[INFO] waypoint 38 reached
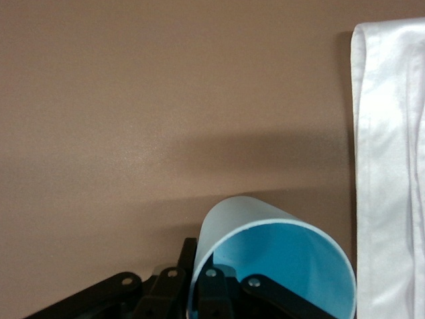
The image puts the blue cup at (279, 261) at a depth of 18 cm.
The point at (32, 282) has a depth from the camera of 21 cm.
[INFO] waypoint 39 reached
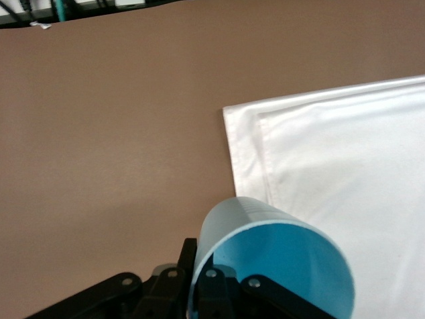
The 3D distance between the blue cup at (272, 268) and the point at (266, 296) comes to 10 cm.
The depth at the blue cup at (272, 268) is 19 cm.
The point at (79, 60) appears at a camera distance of 36 cm.
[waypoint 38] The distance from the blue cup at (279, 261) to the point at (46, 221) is 18 cm.
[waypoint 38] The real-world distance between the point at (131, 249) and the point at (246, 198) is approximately 10 cm.
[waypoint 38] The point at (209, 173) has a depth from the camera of 20 cm.
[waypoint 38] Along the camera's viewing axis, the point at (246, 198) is 19 cm out.
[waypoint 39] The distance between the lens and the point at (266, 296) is 10 cm.
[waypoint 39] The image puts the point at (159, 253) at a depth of 36 cm.
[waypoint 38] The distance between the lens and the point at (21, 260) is 20 cm.
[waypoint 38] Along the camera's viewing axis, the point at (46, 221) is 20 cm out.
